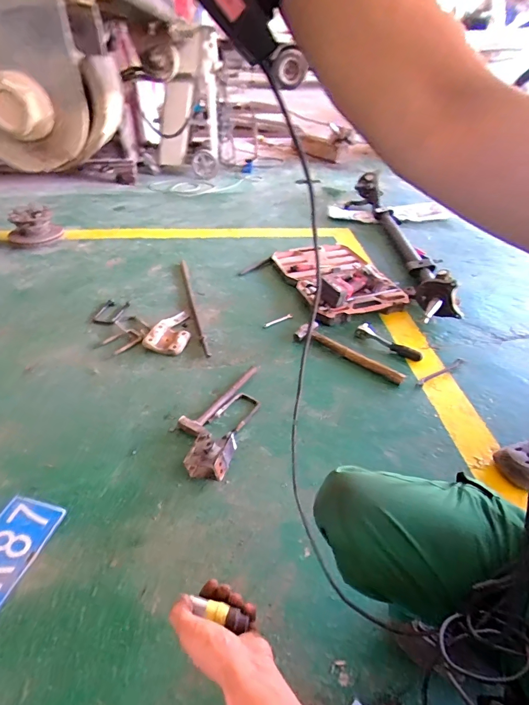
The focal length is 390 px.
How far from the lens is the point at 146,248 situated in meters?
1.811

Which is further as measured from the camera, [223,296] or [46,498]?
[223,296]

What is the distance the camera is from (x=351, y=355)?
4.106 ft

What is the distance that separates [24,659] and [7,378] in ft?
2.649

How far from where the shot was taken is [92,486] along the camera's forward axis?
0.898 metres

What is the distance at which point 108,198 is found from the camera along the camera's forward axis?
2311 mm

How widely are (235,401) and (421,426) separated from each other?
514mm

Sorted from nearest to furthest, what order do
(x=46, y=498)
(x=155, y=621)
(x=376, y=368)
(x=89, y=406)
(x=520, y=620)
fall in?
(x=520, y=620) < (x=155, y=621) < (x=46, y=498) < (x=89, y=406) < (x=376, y=368)

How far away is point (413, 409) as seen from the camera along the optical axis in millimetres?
1086

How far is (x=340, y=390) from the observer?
3.780 feet

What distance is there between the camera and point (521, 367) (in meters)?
1.230

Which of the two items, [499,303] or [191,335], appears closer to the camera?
[191,335]

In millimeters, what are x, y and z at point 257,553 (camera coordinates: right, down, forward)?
(-15, 413, 794)

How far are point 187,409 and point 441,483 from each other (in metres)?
0.711

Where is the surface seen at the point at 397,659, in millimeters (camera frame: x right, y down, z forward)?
(224, 519, 651)

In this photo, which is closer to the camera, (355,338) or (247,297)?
(355,338)

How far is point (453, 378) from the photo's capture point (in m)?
1.188

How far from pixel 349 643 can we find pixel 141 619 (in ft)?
1.219

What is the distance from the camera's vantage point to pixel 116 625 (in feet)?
2.252

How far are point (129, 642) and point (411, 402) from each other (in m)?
0.868

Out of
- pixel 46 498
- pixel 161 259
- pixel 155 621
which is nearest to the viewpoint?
pixel 155 621

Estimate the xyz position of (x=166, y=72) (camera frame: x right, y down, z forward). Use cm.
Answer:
(-18.8, -53.8, 74.0)

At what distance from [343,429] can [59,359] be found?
0.907 m
